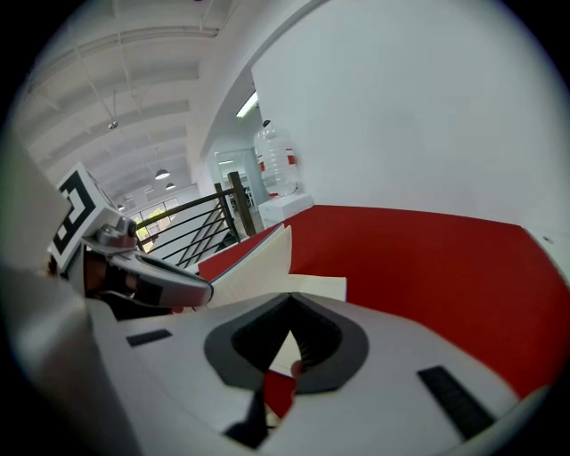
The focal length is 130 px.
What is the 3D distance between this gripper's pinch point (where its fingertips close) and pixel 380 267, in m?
0.29

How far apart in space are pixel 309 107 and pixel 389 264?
90.6 centimetres

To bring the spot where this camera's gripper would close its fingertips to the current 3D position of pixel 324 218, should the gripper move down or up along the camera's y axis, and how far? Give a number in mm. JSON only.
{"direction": "up", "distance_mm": 94}

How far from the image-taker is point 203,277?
410 mm

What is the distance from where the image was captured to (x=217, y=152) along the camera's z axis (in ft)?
13.41

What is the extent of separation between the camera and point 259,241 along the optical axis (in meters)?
0.59

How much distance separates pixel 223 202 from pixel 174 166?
517.9 cm

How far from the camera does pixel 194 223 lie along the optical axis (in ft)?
9.07

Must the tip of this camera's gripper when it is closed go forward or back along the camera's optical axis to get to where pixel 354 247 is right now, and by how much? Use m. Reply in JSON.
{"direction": "forward", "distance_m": 0.280}

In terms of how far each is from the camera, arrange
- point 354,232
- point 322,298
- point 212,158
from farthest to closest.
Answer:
point 212,158 > point 354,232 > point 322,298

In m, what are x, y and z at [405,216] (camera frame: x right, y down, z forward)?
(0.506, -0.042, 0.462)

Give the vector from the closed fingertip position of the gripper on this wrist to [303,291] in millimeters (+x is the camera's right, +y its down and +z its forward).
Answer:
(42, 89, 168)

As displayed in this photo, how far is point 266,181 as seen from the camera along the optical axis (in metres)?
0.88

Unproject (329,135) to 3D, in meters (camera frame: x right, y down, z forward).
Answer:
(0.242, -0.512, 0.652)

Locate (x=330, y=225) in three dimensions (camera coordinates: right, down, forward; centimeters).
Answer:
(19.1, -0.4, 56.8)

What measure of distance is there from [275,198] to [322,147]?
0.44 m

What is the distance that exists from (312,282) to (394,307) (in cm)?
17.6

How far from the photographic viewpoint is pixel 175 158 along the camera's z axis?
452.6cm

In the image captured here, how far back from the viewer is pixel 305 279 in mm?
306

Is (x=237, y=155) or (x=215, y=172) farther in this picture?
(x=237, y=155)

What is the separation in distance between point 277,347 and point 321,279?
23.2cm

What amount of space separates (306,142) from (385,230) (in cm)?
70.0

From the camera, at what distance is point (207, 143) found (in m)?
2.55

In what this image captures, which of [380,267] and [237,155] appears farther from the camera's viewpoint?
[237,155]

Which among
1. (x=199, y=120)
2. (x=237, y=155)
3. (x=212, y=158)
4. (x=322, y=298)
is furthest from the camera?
(x=237, y=155)

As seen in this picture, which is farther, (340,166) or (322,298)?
(340,166)

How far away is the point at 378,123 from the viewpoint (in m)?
0.45
